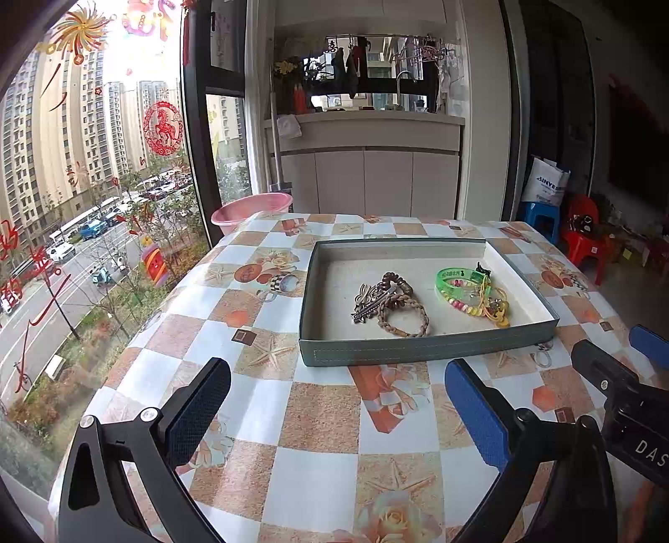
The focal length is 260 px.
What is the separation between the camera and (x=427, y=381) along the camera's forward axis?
21.4cm

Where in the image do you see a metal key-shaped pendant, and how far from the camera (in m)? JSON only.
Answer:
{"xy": [372, 305], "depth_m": 0.288}

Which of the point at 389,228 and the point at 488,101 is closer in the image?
the point at 389,228

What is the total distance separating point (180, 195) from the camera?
943 millimetres

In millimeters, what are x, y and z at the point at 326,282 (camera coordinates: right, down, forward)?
(-15, -5, 355)

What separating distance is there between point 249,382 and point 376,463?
0.14 meters

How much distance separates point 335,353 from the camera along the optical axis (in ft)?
0.73

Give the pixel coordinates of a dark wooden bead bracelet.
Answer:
(391,277)

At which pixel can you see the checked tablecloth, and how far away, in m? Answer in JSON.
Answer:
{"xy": [318, 422], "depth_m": 0.189}

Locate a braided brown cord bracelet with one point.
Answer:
[404, 320]

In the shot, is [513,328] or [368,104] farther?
[368,104]

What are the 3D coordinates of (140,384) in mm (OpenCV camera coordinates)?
(-206, 103, 197)

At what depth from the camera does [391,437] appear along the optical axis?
0.17 m

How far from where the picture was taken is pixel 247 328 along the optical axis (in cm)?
27.9

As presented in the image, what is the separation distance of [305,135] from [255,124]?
31.5 centimetres

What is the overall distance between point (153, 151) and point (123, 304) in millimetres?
593

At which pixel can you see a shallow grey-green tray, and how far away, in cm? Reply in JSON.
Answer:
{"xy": [427, 349], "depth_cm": 22.1}

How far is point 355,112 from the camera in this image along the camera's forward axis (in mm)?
1191

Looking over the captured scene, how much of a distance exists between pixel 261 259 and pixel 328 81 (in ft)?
5.60

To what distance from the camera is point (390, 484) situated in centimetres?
14.1

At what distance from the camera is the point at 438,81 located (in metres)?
1.35

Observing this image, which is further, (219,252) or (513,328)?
(219,252)
